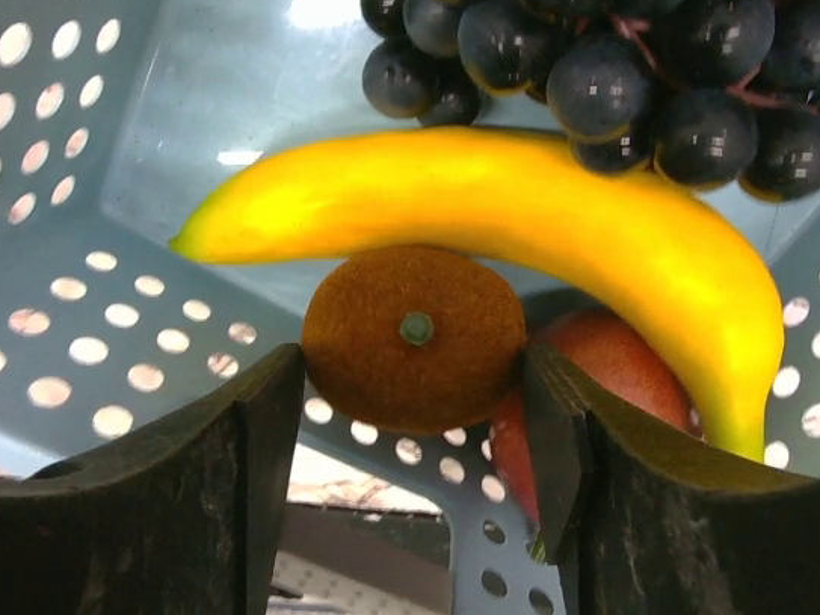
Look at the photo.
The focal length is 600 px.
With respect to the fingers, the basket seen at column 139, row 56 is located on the left.
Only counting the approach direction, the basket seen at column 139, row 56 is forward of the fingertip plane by 7 centimeters.
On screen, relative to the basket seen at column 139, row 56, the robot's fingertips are lower.
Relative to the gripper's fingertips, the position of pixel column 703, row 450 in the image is lower.
